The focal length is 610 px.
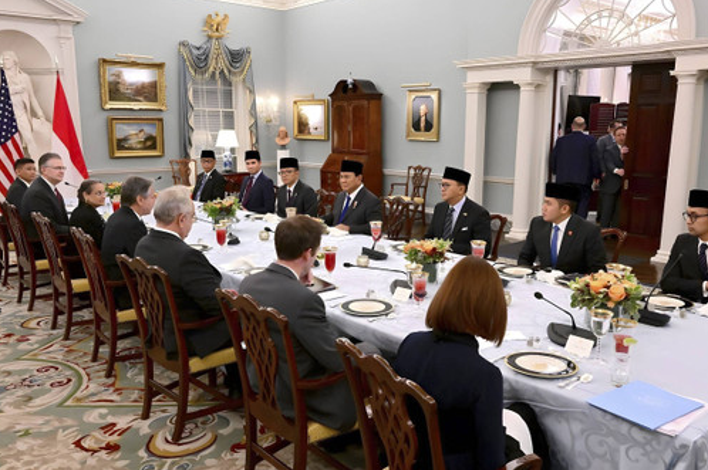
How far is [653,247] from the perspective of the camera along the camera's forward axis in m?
8.04

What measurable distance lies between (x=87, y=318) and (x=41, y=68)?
6691mm

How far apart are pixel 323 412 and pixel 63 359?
2.79m

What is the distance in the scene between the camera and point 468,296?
191cm

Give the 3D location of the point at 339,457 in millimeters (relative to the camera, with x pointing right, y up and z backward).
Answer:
(-76, -1159, -3140)

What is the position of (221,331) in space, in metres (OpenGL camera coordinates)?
(-0.74, -0.54, -3.43)

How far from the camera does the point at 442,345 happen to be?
6.32 feet

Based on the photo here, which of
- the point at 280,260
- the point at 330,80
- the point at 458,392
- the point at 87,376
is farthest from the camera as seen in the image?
the point at 330,80

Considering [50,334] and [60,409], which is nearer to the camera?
[60,409]

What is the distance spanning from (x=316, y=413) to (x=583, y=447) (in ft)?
3.63

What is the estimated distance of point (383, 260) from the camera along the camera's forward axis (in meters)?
4.29

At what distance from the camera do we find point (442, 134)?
32.6 feet

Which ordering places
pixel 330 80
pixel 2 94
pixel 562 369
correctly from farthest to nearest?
pixel 330 80 → pixel 2 94 → pixel 562 369

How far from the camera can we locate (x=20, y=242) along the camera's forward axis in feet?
18.9

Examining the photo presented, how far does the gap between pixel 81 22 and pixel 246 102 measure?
329cm

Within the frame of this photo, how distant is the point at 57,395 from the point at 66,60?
26.3 ft

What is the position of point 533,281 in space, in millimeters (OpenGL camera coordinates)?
(1098, -286, -3656)

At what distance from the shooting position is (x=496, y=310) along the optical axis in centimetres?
194

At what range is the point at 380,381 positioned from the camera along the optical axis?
1.90m

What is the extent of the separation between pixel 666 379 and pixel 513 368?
57 centimetres

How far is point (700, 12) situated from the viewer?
672cm

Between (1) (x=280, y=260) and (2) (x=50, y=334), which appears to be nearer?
(1) (x=280, y=260)

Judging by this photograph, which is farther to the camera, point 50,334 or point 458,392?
point 50,334
